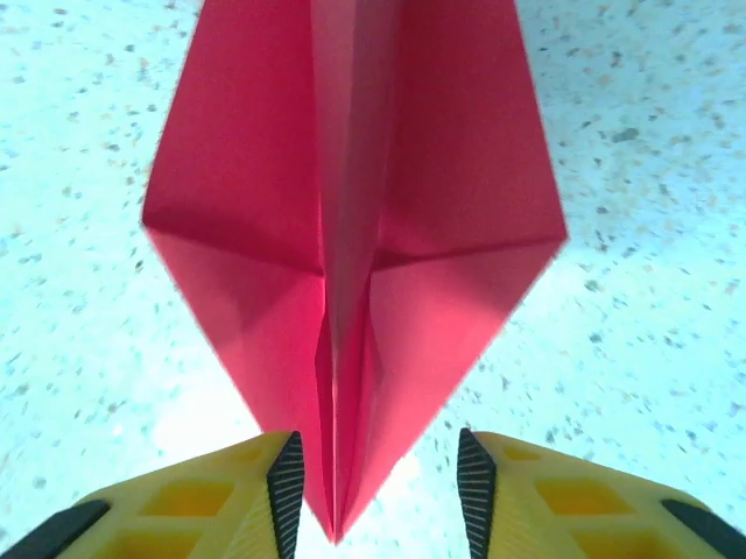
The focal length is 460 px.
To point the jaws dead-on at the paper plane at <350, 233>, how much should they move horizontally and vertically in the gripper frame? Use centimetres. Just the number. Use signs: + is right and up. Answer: [-0.8, 3.2]
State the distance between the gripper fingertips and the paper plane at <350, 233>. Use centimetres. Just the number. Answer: 5.5
